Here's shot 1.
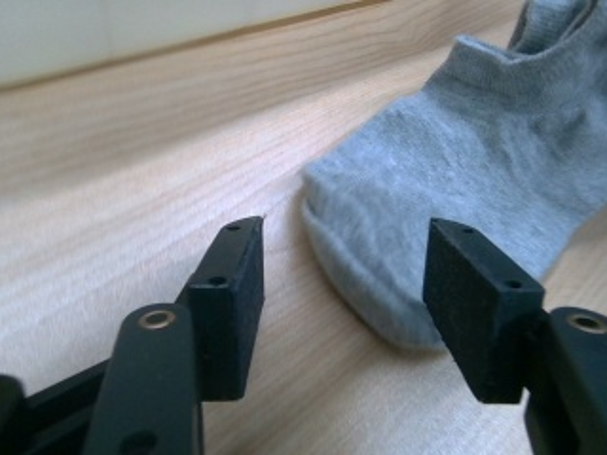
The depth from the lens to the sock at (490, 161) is 6 in.
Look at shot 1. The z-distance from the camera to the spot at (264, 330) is 4 in.
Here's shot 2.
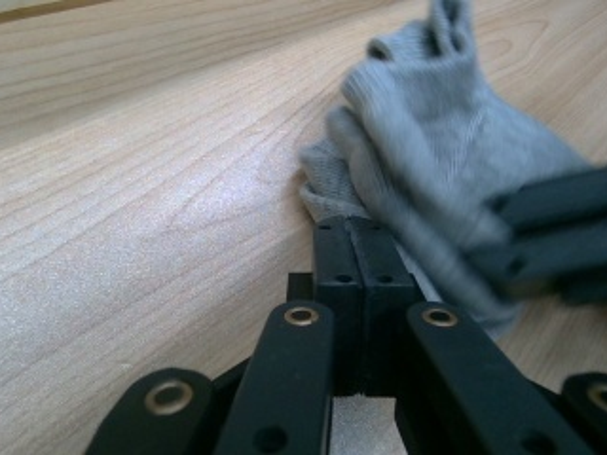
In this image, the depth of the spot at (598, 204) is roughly 3 in.
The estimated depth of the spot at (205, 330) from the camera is 4 in.
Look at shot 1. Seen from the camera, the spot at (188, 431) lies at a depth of 2 in.
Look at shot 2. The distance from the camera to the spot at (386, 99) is 4 in.
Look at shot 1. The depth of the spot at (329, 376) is 4 in.
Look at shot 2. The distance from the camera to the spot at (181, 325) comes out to 4 in.
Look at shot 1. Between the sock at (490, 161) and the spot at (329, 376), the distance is 4 in.
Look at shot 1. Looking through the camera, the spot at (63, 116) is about 5 in away.
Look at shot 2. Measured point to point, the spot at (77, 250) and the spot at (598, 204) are 5 in apart.
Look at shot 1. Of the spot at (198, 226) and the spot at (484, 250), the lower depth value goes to the spot at (484, 250).
